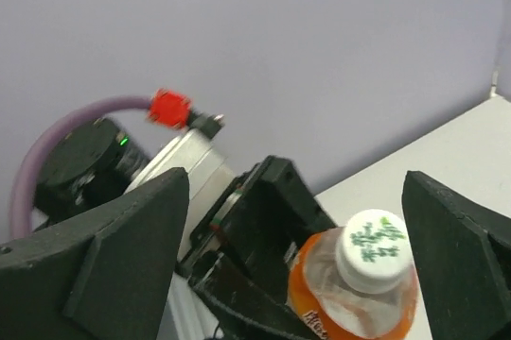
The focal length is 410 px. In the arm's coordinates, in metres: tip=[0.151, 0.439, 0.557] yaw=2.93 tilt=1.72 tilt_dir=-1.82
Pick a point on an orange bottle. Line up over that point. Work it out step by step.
Orange bottle: at (354, 289)
Going straight down, the gripper lands at: (323, 263)
Error right in the image ≈ 0.013 m
Error up in the image ≈ -0.017 m
Image right, in the arm's axes = (cos(yaw), sin(yaw)) = (cos(2.93), sin(2.93)) = (-0.978, 0.210)
Image up, in the arm's axes = (-sin(yaw), cos(yaw)) = (-0.210, -0.978)
Move = error right × image right + error up × image up = 0.013 × (-0.978, 0.210) + (-0.017) × (-0.210, -0.978) = (-0.009, 0.019) m
Goal = tip + move = (0.151, 0.439) + (-0.009, 0.019) = (0.142, 0.458) m
Length of the move = √((-0.009)² + 0.019²) = 0.021 m
Lined up before the move (within 0.02 m)? 0.021 ≥ 0.02, so no
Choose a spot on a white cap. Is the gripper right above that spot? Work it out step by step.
White cap: at (374, 247)
Going straight down, the gripper lands at: (323, 263)
Error right in the image ≈ 0.024 m
Error up in the image ≈ -0.010 m, after correcting for the viewing angle (in raw pixels, the point is above the landing spot)
Image right, in the arm's axes = (cos(yaw), sin(yaw)) = (cos(2.93), sin(2.93)) = (-0.978, 0.210)
Image up, in the arm's axes = (-sin(yaw), cos(yaw)) = (-0.210, -0.978)
Move = error right × image right + error up × image up = 0.024 × (-0.978, 0.210) + (-0.010) × (-0.210, -0.978) = (-0.021, 0.015) m
Goal = tip + move = (0.151, 0.439) + (-0.021, 0.015) = (0.130, 0.454) m
Length of the move = √((-0.021)² + 0.015²) = 0.026 m
Lined up (within 0.02 m)? 0.026 ≥ 0.02, so no
